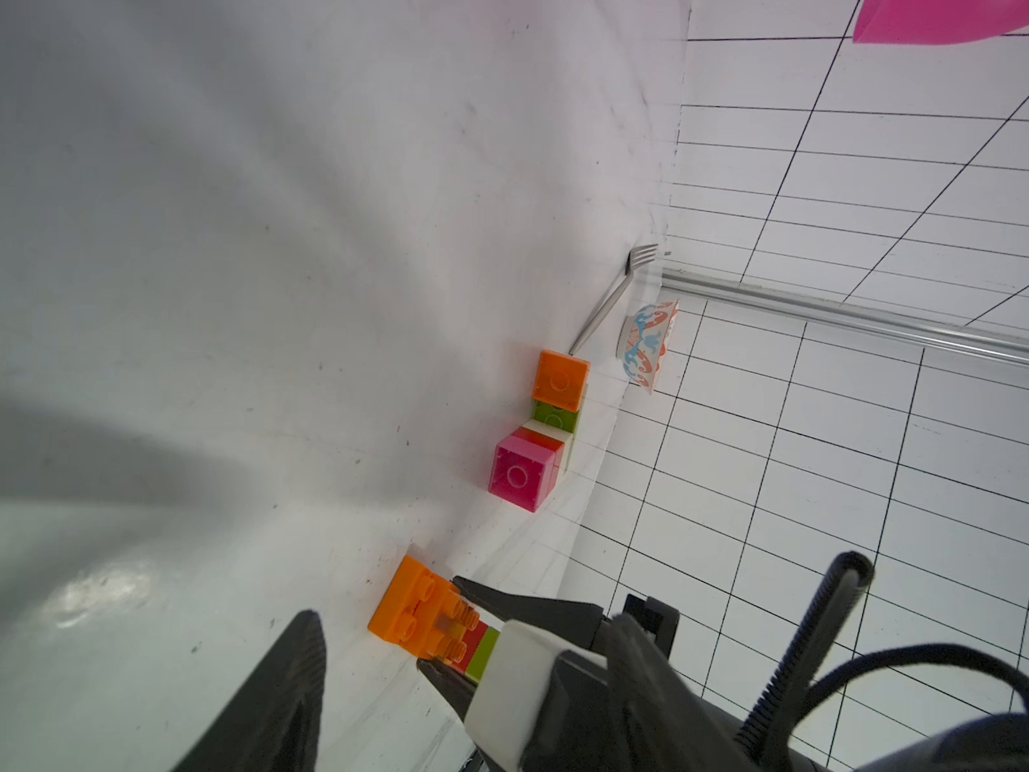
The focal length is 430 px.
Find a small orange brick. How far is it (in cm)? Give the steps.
Location: (563, 372)
Edges: (553, 405), (567, 355)
Size in pixels = √((567 - 553)² + (405 - 355)²) = 52 px
Real size ≈ 3.3 cm
Depth = focal length · real size / size in pixels = 430 · 3.3 / 52 = 27.3 cm
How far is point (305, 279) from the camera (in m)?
0.105
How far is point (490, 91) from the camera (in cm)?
15.2
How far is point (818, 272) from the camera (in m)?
0.695
